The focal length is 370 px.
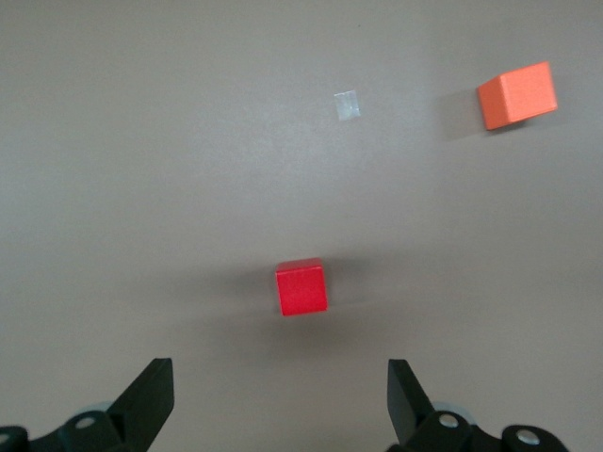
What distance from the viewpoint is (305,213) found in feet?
1.363

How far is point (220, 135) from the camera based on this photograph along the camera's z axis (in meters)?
0.405

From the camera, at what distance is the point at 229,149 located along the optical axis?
407 millimetres

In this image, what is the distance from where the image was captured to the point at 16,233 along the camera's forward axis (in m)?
0.411

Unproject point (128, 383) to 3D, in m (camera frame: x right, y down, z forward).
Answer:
(-0.210, 0.183, 0.432)

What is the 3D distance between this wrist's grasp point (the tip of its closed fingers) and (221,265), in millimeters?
270

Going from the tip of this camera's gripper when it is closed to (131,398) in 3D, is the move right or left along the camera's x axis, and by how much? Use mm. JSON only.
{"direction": "left", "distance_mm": 46}

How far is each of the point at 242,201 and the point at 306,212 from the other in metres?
0.073

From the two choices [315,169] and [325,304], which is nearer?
[325,304]

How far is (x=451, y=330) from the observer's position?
43.2 cm

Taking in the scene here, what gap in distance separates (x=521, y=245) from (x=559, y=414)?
0.718 feet

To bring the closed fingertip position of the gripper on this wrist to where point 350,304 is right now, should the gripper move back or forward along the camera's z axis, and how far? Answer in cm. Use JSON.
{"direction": "forward", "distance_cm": 26.3}

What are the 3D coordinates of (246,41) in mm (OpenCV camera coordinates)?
(-63, -205, 395)

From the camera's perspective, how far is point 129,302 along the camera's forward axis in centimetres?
42.2

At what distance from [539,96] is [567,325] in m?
0.271

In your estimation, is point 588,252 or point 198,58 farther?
point 588,252

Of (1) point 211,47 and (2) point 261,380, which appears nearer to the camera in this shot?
(1) point 211,47

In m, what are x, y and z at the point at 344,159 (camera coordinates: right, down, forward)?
(0.045, -0.079, 0.410)

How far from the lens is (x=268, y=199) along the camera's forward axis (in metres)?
0.413

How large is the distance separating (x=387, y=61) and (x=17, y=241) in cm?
46.4

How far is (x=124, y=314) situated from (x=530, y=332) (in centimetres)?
48.2

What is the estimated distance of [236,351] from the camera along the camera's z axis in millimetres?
431

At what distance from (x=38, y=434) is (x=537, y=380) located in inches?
23.87

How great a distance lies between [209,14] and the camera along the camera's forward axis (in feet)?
1.285

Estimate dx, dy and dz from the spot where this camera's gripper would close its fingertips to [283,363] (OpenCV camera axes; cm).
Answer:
(-1.5, 9.6, 26.9)
